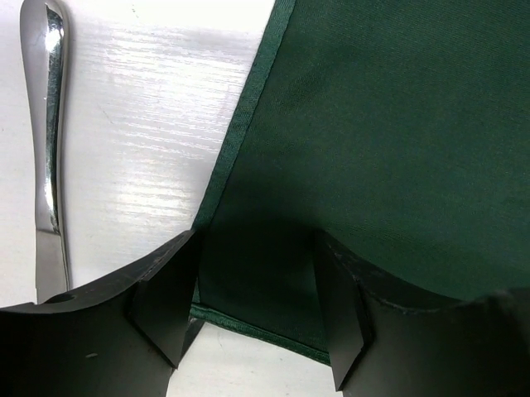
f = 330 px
> Looking at this frame, should the TCP go left to align with the silver knife? True or false?
True.
> How far away along the pointing direction is the silver knife from the gripper fingertips (mm)?
49
